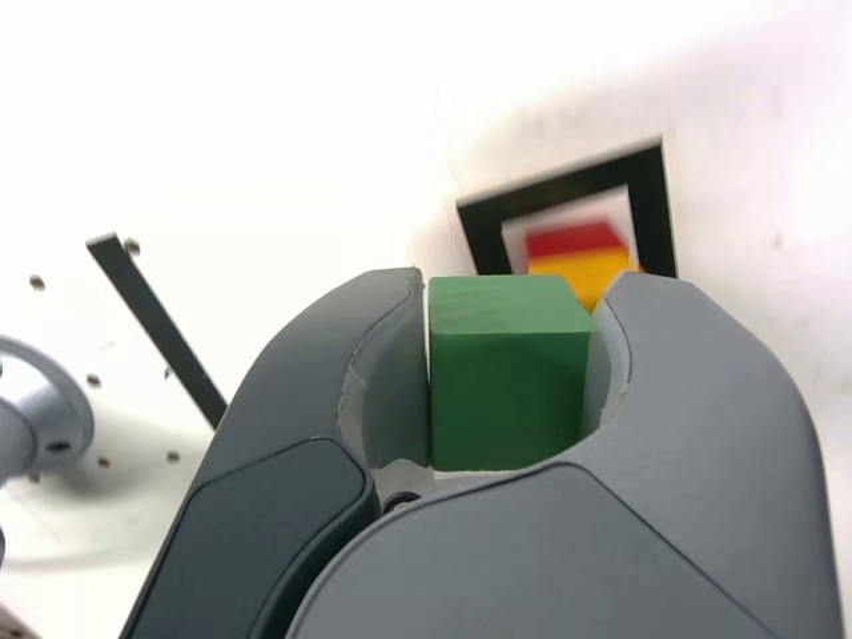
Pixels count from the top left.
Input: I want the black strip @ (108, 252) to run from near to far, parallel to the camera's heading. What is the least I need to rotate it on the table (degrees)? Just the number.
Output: 24
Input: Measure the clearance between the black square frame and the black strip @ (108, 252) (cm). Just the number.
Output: 17.2
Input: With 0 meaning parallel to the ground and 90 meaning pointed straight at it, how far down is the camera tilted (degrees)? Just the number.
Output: 61
